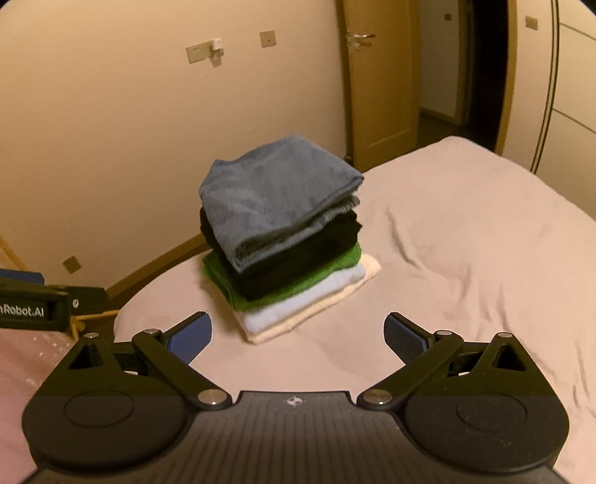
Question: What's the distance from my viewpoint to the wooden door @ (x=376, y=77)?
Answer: roughly 160.6 centimeters

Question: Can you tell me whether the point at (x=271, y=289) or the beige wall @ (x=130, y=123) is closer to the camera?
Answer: the point at (x=271, y=289)

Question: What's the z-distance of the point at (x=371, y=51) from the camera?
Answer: roughly 144.3 centimeters

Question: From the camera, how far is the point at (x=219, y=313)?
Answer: roughly 55.7 centimeters

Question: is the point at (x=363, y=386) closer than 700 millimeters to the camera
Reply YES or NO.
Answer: YES

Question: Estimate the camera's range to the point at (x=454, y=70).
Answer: roughly 236.4 centimeters

